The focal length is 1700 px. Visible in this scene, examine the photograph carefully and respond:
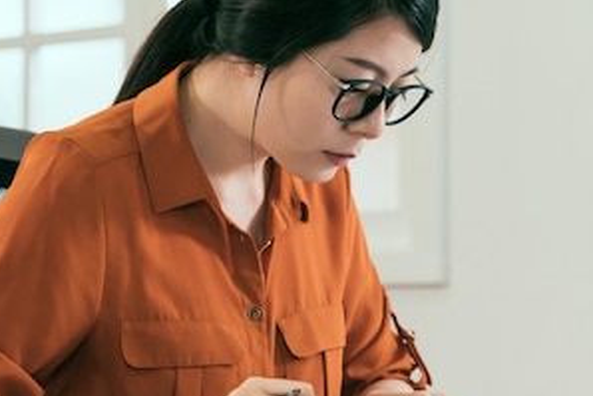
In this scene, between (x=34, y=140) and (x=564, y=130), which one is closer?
(x=34, y=140)

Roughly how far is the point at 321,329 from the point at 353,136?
0.25 meters

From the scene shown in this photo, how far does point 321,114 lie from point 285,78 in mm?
58

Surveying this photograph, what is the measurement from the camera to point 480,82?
2778 mm

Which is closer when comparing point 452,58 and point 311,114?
point 311,114

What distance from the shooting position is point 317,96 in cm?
177

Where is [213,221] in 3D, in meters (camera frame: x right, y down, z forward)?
(-0.09, 0.03, 1.80)

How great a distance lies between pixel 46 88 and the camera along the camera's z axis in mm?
3745

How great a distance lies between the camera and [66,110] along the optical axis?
146 inches

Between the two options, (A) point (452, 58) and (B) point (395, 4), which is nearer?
(B) point (395, 4)

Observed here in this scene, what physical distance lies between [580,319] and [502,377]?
0.18 m

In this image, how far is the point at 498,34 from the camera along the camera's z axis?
2754mm

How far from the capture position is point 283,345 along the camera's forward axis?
6.07 feet

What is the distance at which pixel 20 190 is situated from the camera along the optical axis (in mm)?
1677

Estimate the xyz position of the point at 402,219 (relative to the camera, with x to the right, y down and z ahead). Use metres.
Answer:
(0.18, 0.04, 2.93)

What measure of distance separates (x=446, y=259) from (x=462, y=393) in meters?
0.22

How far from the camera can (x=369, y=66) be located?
1.75 m

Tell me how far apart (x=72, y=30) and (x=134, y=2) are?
0.21 metres

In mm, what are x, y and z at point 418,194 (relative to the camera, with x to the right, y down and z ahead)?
(207, -7, 2865)

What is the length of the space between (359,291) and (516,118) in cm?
80

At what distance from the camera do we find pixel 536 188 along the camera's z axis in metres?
2.69
